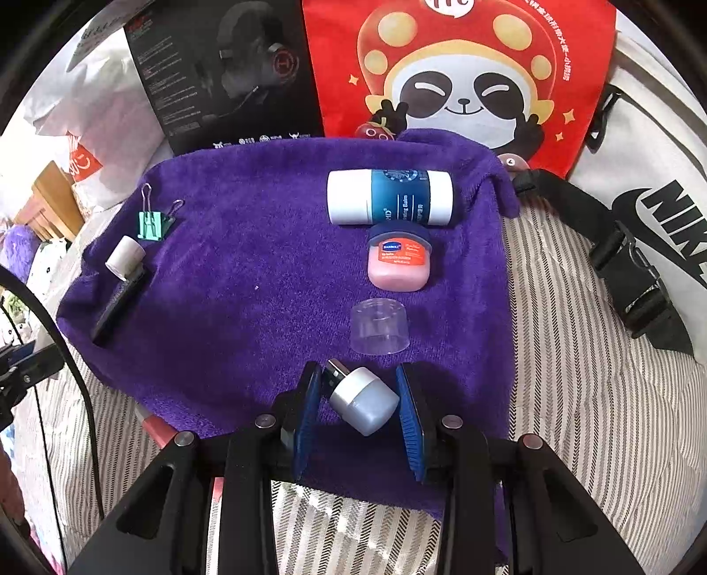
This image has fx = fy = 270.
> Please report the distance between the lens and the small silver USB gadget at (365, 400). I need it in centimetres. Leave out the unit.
9.9
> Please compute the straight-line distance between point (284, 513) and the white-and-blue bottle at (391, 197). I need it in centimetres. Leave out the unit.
18.0
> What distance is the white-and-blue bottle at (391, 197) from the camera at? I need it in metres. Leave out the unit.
0.149
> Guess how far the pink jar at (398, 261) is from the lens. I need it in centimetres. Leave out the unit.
13.8
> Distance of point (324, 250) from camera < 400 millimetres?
yes
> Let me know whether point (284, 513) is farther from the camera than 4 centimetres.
yes
